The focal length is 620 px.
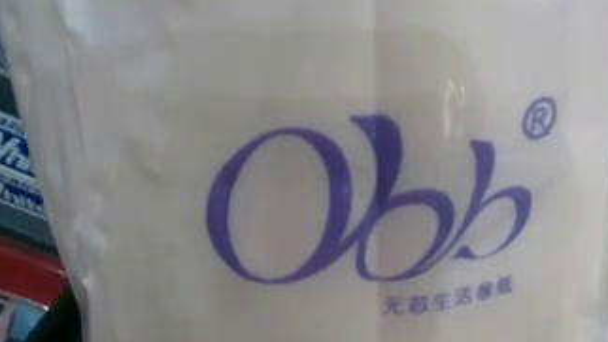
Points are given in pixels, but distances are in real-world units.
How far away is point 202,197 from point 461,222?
0.026 metres

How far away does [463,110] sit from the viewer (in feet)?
0.202

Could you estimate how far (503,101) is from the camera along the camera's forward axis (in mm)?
62

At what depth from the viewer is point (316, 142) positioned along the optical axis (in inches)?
2.40

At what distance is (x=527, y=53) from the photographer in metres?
0.061

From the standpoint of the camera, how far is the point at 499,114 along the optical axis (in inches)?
2.44

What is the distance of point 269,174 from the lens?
62 millimetres

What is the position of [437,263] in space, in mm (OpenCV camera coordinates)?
(14, 10, 65)

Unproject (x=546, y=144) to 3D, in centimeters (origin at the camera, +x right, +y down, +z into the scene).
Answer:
(2.4, -0.3, 6.4)

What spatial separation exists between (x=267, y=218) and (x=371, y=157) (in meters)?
0.012

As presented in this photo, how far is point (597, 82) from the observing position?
0.211 feet

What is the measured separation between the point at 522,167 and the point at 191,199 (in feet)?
0.111

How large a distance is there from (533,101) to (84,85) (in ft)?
0.146

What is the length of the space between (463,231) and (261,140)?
0.074 feet

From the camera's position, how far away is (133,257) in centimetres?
6.7

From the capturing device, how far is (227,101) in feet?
0.199

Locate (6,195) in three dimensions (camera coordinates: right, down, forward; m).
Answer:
(-0.178, 0.015, 0.370)
